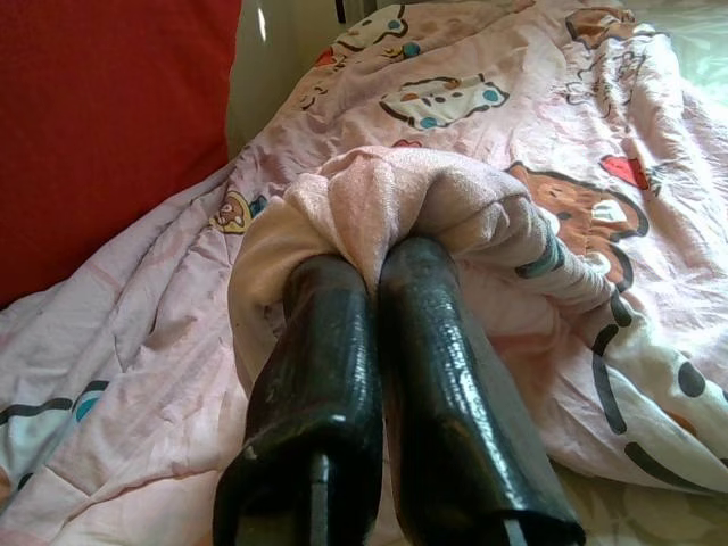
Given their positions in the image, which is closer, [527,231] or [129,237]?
[527,231]

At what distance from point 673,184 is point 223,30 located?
1.844 feet

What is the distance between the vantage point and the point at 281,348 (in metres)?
0.07

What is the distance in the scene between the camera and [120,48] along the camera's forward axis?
16.78 inches

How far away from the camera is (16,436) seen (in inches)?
14.23

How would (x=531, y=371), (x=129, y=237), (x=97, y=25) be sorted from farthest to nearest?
(x=129, y=237)
(x=97, y=25)
(x=531, y=371)

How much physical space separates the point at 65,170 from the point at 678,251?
0.62 meters

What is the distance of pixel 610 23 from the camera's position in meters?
0.80

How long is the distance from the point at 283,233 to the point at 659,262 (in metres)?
0.49

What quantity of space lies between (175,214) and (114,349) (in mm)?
213

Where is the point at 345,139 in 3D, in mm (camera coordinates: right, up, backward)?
(-22, 197, -686)

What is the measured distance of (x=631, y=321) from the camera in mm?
340

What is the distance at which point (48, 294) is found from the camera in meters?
0.47

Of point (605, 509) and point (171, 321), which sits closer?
point (605, 509)

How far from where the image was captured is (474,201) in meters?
0.10

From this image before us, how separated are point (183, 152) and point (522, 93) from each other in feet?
1.74

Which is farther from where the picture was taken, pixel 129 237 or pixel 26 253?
pixel 129 237

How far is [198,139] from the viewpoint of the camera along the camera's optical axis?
61.1cm

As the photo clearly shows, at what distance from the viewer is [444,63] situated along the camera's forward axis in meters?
0.83

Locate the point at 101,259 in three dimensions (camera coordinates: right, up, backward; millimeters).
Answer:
(-281, 10, -494)

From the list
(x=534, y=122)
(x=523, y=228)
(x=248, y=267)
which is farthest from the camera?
(x=534, y=122)

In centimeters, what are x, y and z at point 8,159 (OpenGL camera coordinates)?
(-29.4, 9.2, -38.0)

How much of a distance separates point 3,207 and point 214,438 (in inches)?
10.90
